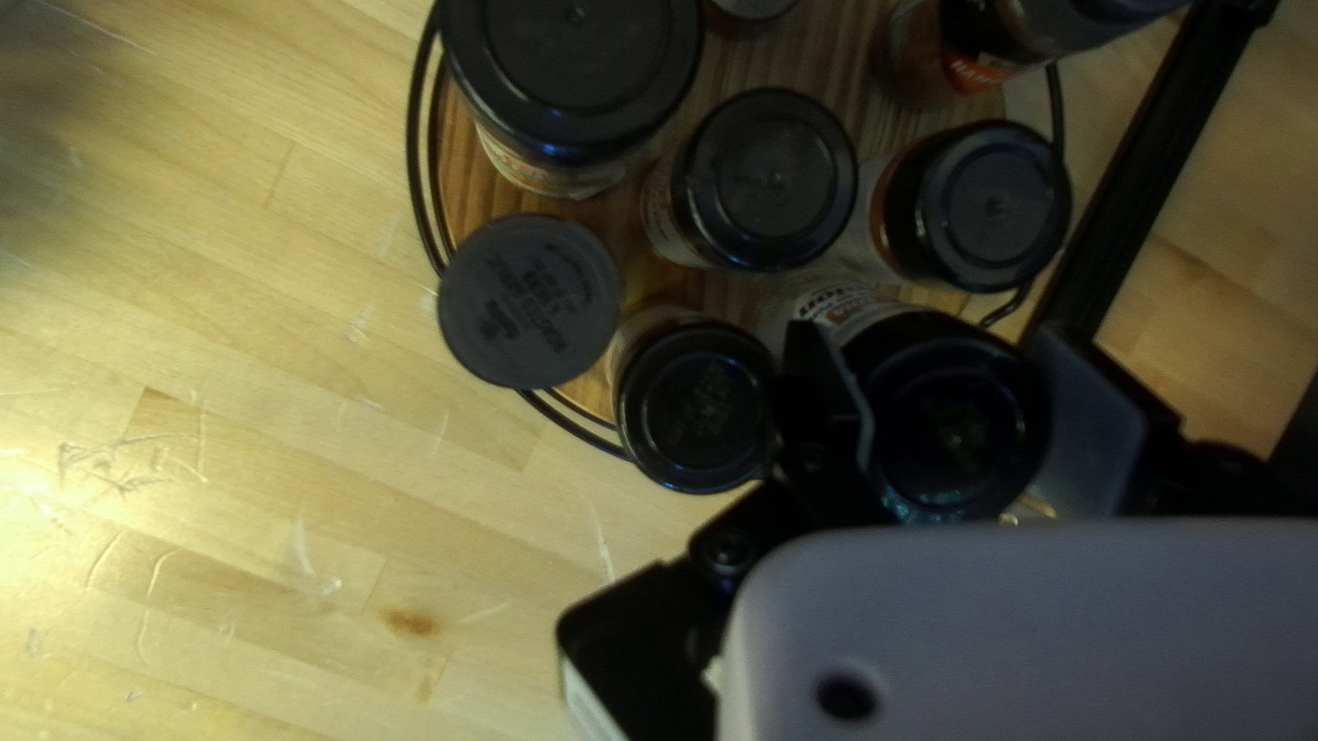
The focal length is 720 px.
### What's the distance to the black-lidded jar near (533, 281) from the camera position?
roughly 16.3 centimetres

### 3 centimetres of clearance, enough for the black-lidded jar near (533, 281)? Yes or no?
no

### how far away is the black-capped jar near (958, 222) from the camera in this shot
roughly 18.0 centimetres

